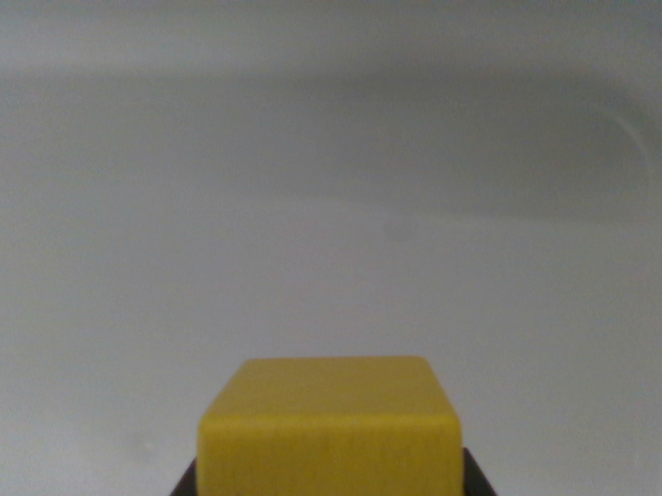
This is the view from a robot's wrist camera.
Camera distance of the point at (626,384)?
29.7 cm
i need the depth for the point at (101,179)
30.2 cm
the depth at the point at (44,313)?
30.9 cm
